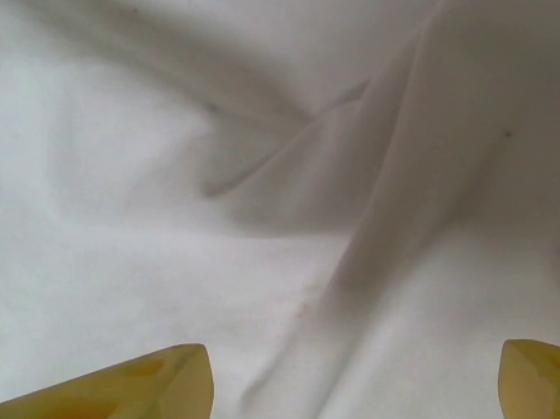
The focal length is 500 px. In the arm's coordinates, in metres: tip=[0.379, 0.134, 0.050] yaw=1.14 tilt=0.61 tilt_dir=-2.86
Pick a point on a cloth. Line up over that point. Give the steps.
Cloth: pixel (352, 132)
Where the gripper would land: (413, 317)
Gap right in the picture ≈ -0.015 m
Gap up in the picture ≈ 0.048 m
Picture right, in the arm's axes = (cos(yaw), sin(yaw)) = (cos(1.14), sin(1.14)) = (0.418, 0.909)
Picture up, in the arm's axes = (-sin(yaw), cos(yaw)) = (-0.909, 0.418)
Move = gap right * picture right + gap up * picture up = -0.015 * (0.418, 0.909) + 0.048 * (-0.909, 0.418) = (-0.050, 0.006) m
New position = tip + move = (0.379, 0.134) + (-0.050, 0.006) = (0.329, 0.140) m
Distance to move = sqrt((-0.050)^2 + 0.006^2) = 0.050 m
Lined up before the move (within 0.02 m)? 0.050 >= 0.02, so no
